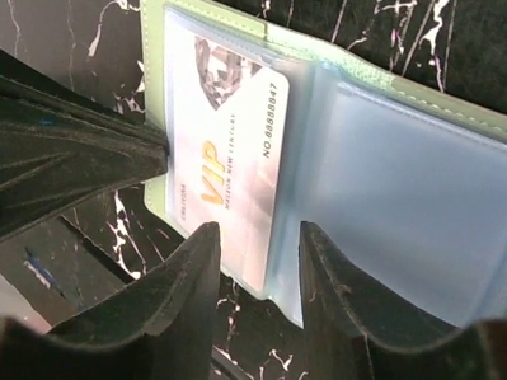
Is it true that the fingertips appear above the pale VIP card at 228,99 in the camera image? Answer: No.
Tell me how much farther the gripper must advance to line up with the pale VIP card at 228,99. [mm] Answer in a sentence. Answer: The fingertips would come level with the pale VIP card at 228,99 after a forward move of 43 mm.
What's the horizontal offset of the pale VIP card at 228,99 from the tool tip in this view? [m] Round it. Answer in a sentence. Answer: The off-center distance of the pale VIP card at 228,99 from the gripper centerline is 0.01 m left.
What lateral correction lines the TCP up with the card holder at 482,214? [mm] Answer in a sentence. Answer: The off-center distance of the card holder at 482,214 from the gripper centerline is 55 mm right.
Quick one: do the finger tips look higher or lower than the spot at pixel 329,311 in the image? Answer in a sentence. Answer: In the image, the finger tips appear higher than the spot at pixel 329,311.
